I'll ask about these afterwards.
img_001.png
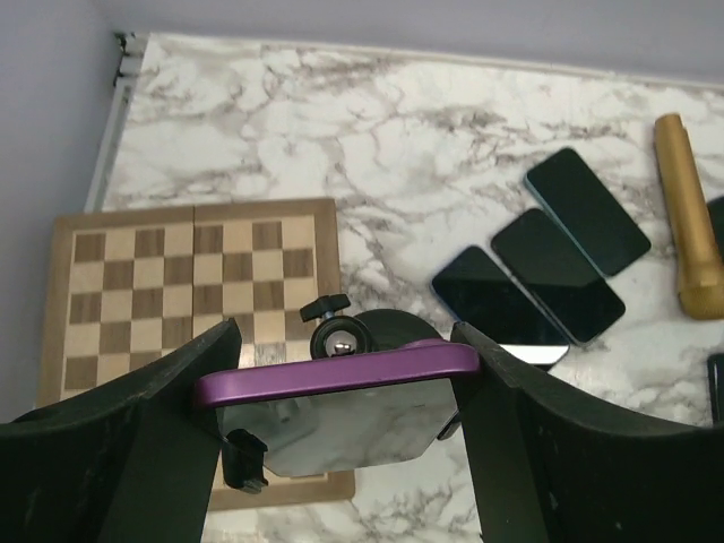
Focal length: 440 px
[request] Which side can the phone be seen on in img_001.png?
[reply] right
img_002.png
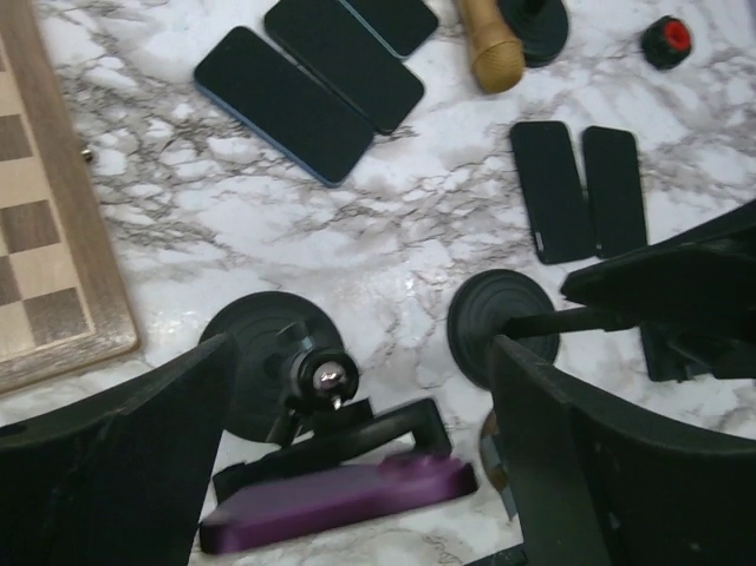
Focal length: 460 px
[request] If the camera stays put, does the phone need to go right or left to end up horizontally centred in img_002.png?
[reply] right
